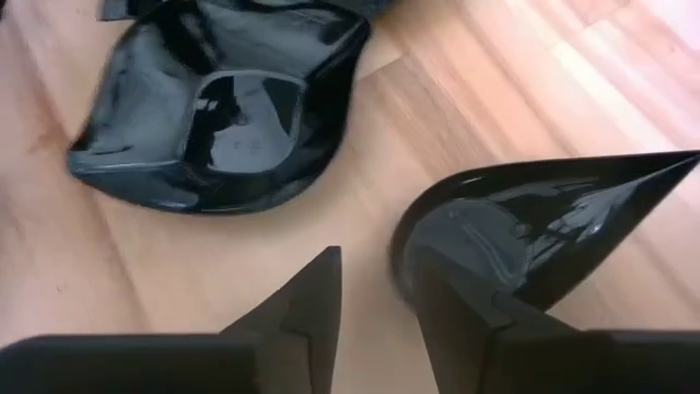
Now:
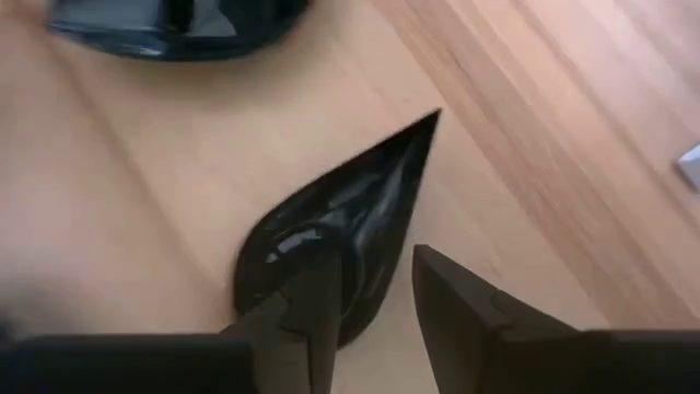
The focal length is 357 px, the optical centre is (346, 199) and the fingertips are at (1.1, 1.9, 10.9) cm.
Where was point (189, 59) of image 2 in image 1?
[216, 213]
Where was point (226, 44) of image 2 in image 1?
[249, 197]
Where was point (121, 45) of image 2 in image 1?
[152, 200]
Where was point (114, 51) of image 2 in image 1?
[145, 204]
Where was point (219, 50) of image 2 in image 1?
[241, 204]
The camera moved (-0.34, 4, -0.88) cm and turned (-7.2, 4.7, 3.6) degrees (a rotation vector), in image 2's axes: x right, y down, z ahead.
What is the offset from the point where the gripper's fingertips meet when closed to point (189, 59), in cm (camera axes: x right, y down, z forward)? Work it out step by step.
Same point in image 1: (216, 213)
Lens distortion: small
Without the rotation = (216, 213) rotated by (7.2, -4.7, -3.6) degrees = (181, 177)
Disparity in y = 177 - 59 = 118 px
Pixels from centre = 177 - 199 = -22 px
Depth = (focal length * move down - pixels from centre * move ahead) / disparity = (357 * 4 - (-22) * (-0.88)) / 118 = (1428 - 19.36) / 118 = 1408.64 / 118 = 11.9 cm
Right of the camera = (x - centre x) * depth / focal length = (189 - 346) * 11.9 / 357 = -5.2 cm
Down from the camera = (y - centre y) * depth / focal length = (59 - 199) * 11.9 / 357 = -4.7 cm
Offset = (right, down, depth) - fingertips = (-5.2, -4.7, 11.9) - (1.1, 1.9, 10.9) = (-6.3, -6.6, 1.0) cm
Between the fingers? no
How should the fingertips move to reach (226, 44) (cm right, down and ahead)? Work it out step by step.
Same point in image 1: (249, 197)
Lens distortion: small
Without the rotation = (249, 197) rotated by (7.2, -4.7, -3.6) degrees = (214, 159)
Disparity in y = 159 - 44 = 115 px
Pixels from centre = 159 - 199 = -40 px
Depth = (focal length * move down - pixels from centre * move ahead) / disparity = (357 * 4 - (-40) * (-0.88)) / 115 = (1428 - 35.2) / 115 = 1392.8 / 115 = 12.1 cm
Right of the camera = (x - centre x) * depth / focal length = (226 - 346) * 12.1 / 357 = -4.1 cm
Down from the camera = (y - centre y) * depth / focal length = (44 - 199) * 12.1 / 357 = -5.3 cm
Offset = (right, down, depth) - fingertips = (-4.1, -5.3, 12.1) - (1.1, 1.9, 10.9) = (-5.2, -7.2, 1.2) cm
Between the fingers? no
